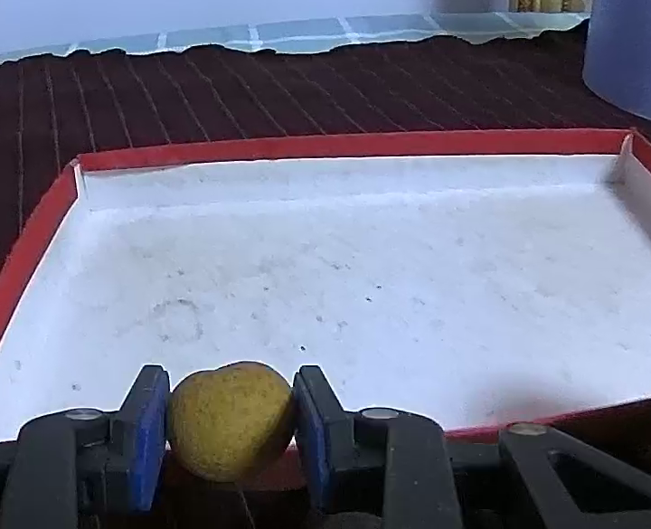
Under 79 millimetres from the camera, the yellow fruit at (231,420)? Yes or no?
no
Under 30 millimetres from the camera, the spot at pixel (447,527)? Yes or no?
no
Under 400 millimetres from the camera, the spot at pixel (326,265)? Yes or no?
yes
